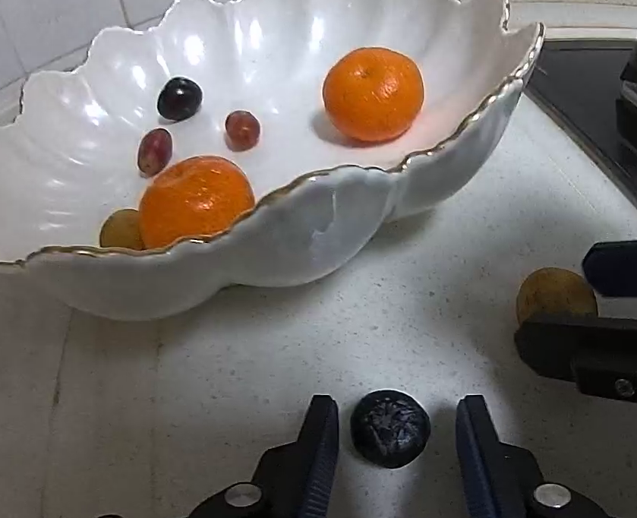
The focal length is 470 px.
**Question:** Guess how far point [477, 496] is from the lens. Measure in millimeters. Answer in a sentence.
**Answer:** By my estimate, point [477, 496] is 80 millimetres from the camera.

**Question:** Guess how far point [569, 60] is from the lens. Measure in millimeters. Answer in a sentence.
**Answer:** By my estimate, point [569, 60] is 274 millimetres from the camera.

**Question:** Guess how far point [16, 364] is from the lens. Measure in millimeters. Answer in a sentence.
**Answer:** By my estimate, point [16, 364] is 179 millimetres from the camera.

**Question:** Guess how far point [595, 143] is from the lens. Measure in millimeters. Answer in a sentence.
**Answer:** By my estimate, point [595, 143] is 203 millimetres from the camera.

